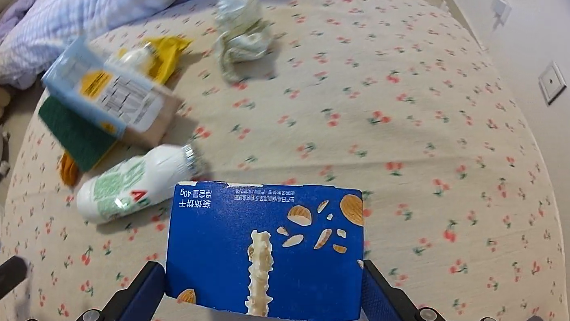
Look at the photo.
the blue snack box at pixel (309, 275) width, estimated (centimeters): 5.7
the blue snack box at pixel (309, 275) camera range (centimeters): 9.8
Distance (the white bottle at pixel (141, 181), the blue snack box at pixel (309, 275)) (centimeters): 13.0
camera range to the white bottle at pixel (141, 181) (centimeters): 16.3
